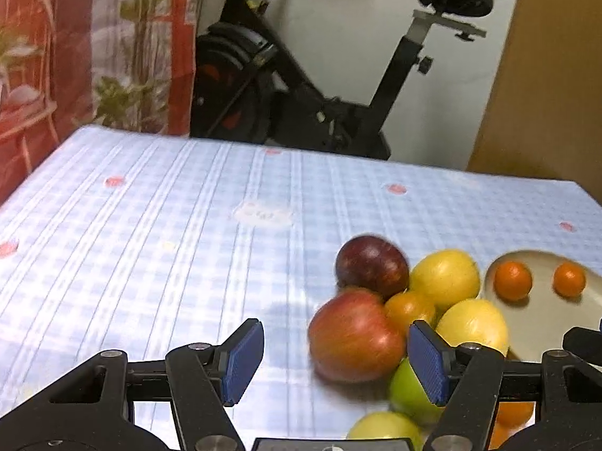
> Which side of the lemon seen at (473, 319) is the inner side, facing the red apple seen at (354, 343), in the image, right or left?
left
> Treated as a south-up map, would the green apple seen at (408, 396) lie to the south of the lemon?
no
> To crop the red apple seen at (354, 343) out of this picture while leaving the lemon in, which edge, right or left, should the crop come from?
left
> After applying np.flipud to the image, which would appear higher, the green apple seen at (408, 396) or the lemon?
the green apple
